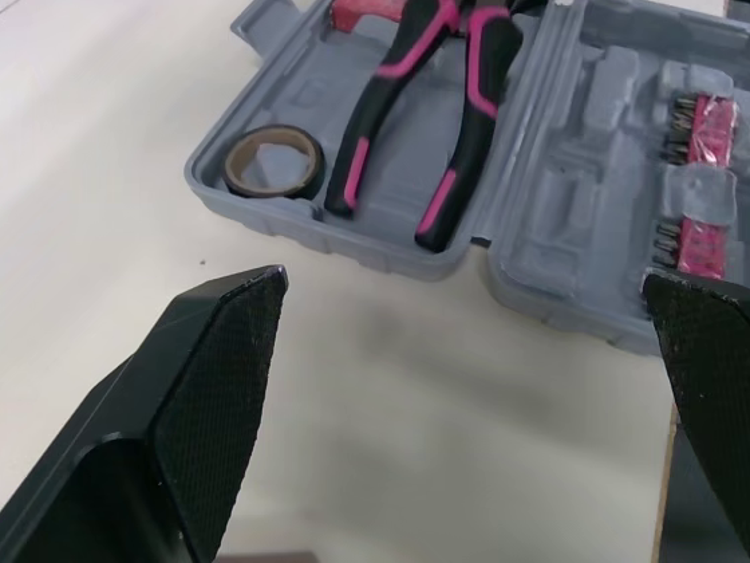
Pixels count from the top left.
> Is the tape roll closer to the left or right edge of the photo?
left
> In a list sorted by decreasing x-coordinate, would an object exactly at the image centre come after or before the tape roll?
before
